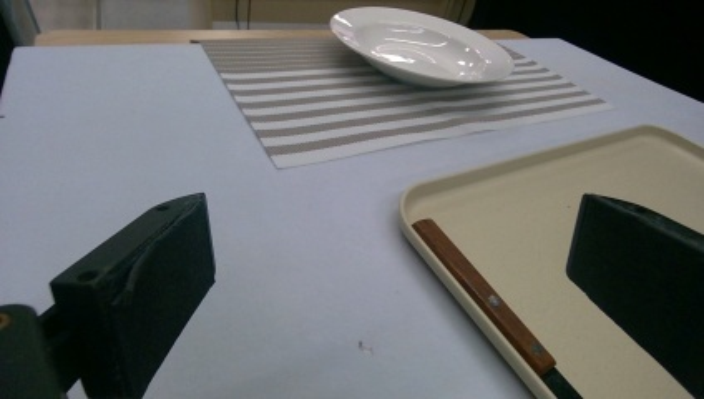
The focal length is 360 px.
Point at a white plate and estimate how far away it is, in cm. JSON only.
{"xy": [420, 49], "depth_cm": 45.8}
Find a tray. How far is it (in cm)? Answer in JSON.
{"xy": [502, 206], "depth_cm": 25.7}
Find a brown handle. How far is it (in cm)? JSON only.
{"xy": [460, 268], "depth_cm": 19.3}
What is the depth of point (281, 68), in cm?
36.9
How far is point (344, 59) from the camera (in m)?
0.419
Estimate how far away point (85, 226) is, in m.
0.190
